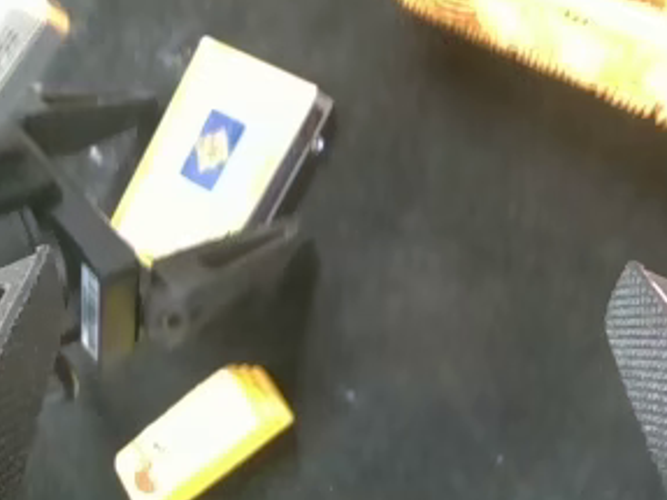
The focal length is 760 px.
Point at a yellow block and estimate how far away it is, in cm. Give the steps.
Location: (233, 415)
Edges: (128, 495), (272, 384)
Span in the image = √((272 - 128)² + (495 - 384)²) = 182 px
Actual span ≈ 7.2 cm
Distance from the camera = focal length × actual span / span in the image = 760 × 7.2 / 182 = 30.1 cm
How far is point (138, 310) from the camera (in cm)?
25.9
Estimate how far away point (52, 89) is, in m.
0.38
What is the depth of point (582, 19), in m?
0.22
